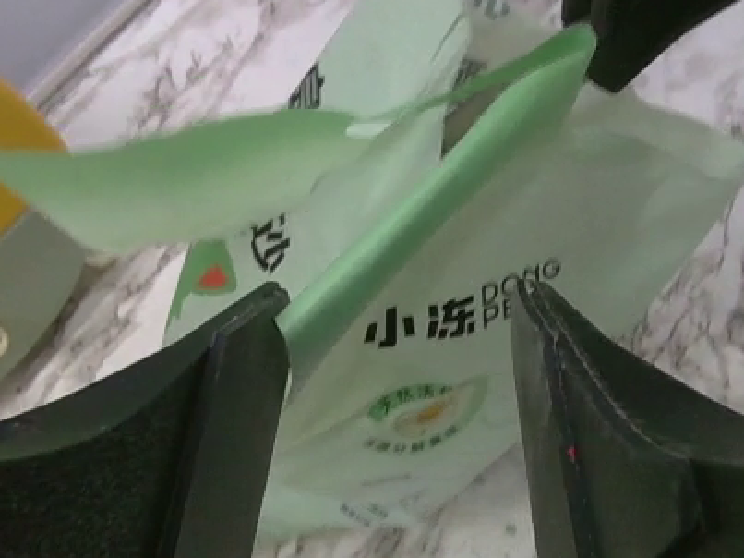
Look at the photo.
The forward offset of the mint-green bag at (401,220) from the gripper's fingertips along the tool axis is 14 millimetres.
